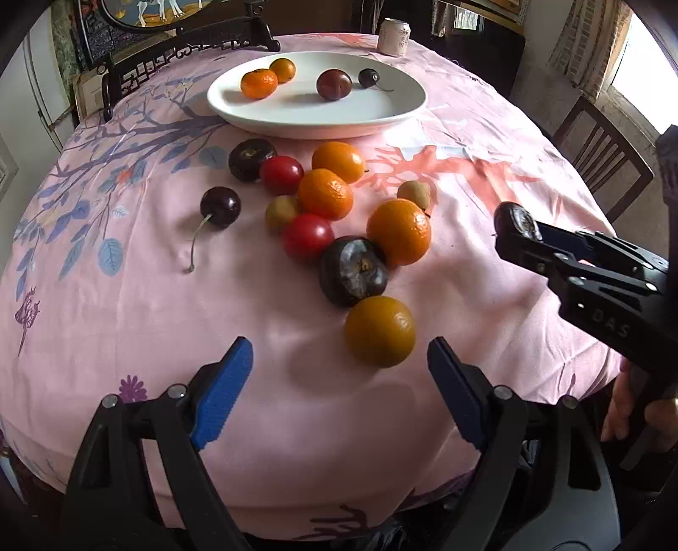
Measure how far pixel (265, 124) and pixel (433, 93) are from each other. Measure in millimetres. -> About 284 mm.
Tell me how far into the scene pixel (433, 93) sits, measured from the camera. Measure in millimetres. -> About 312 mm.
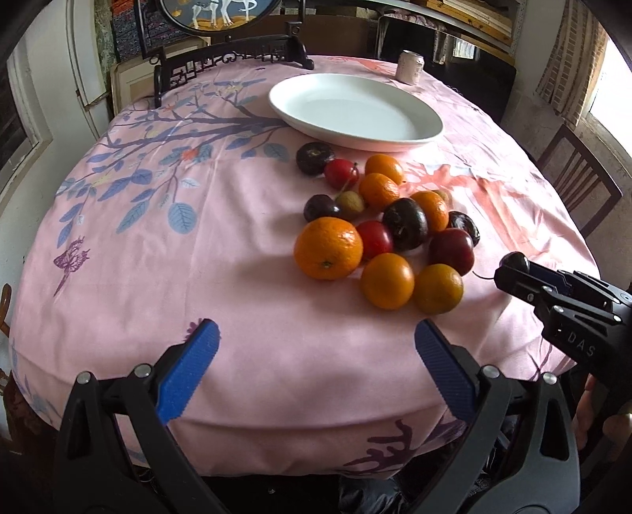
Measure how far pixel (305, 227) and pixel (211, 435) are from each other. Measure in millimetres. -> About 146 mm.
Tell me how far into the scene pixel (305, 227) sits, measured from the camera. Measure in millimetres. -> About 156 mm.
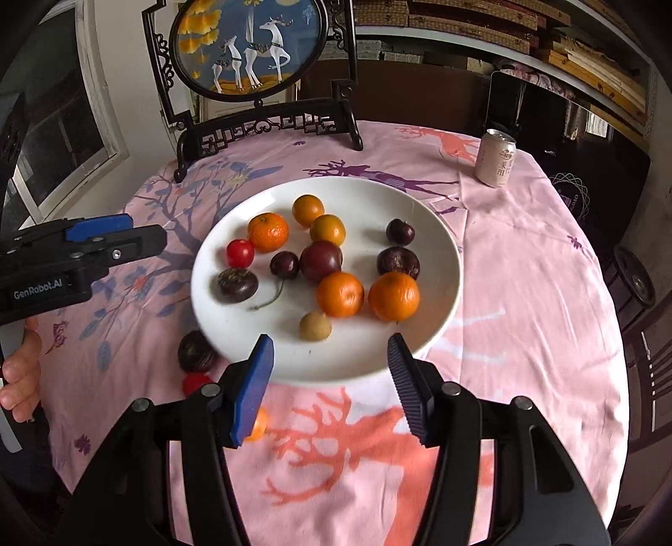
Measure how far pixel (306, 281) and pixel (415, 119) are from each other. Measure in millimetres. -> About 1031 mm.
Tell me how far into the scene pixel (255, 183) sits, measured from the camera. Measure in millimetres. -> About 378 mm.
